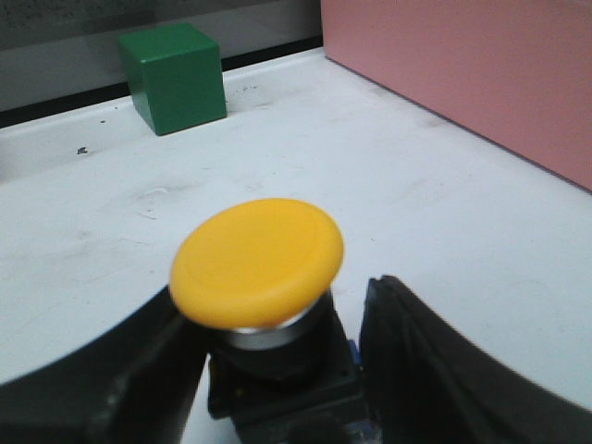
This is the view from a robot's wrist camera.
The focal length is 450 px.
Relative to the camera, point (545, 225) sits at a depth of 21.5 cm.
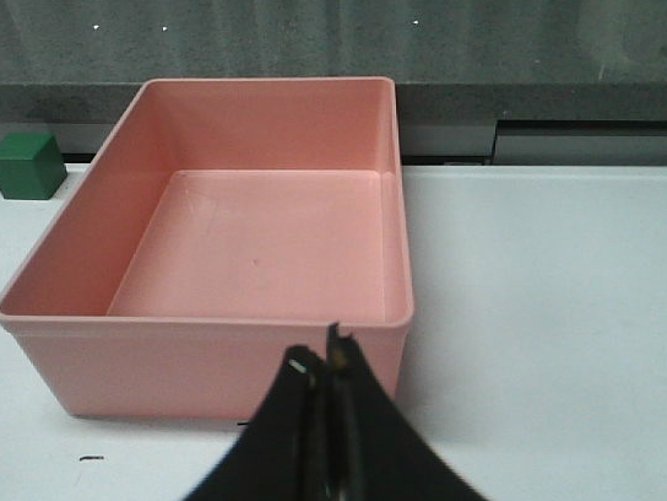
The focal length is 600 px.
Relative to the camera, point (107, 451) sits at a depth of 38.8 cm.
